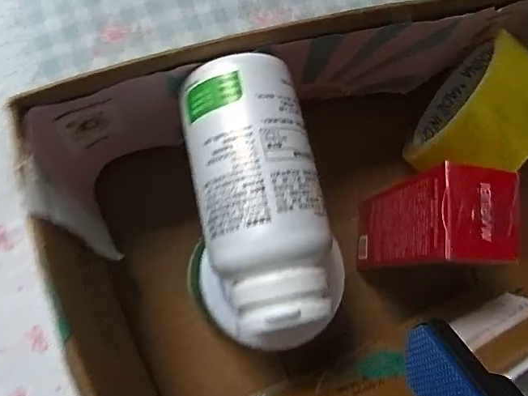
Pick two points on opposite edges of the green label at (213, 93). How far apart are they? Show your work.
True size ≈ 2.3 cm
Edges: (186, 107), (239, 81)
Size in the image = √((239 - 186)² + (107 - 81)²) = 59 px
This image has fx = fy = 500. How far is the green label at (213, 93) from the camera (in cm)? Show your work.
Distance = focal length × true size / size in the image = 500 × 2.3 / 59 = 19.5 cm
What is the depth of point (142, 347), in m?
0.255
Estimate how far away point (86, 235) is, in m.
0.217
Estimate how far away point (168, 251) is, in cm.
26.9
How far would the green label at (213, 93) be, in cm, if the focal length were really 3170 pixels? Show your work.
Distance = focal length × true size / size in the image = 3170 × 2.3 / 59 = 123.6 cm
